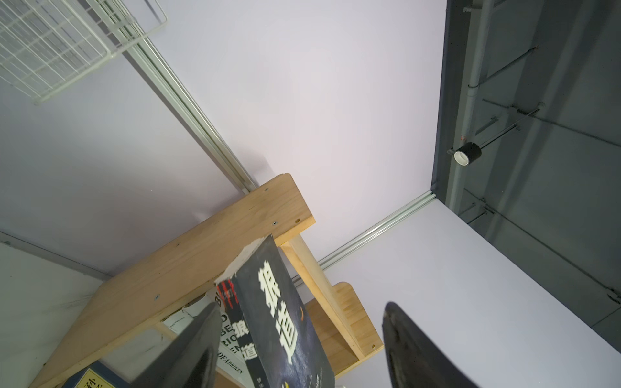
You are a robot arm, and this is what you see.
Operator: From where this photo was taken, how far away is the point at (110, 124)?
A: 11.4 centimetres
B: 36.5 centimetres
C: 65.5 centimetres
D: 20.4 centimetres
Robot: B
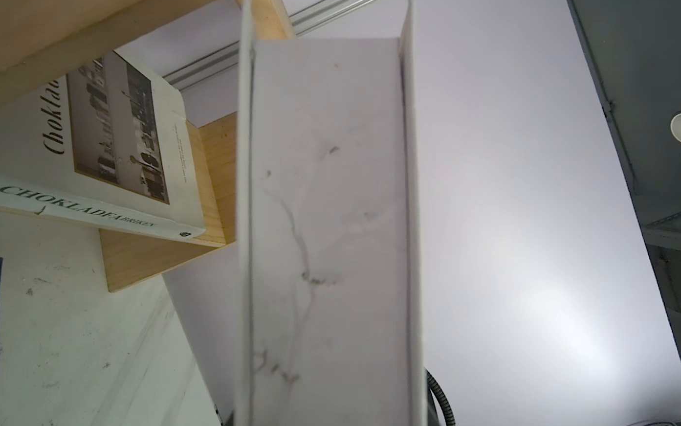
Operator: From where this photo was taken, how far away is the point at (662, 365)?
A: 70.3 centimetres
B: 48.2 centimetres
Robot: A
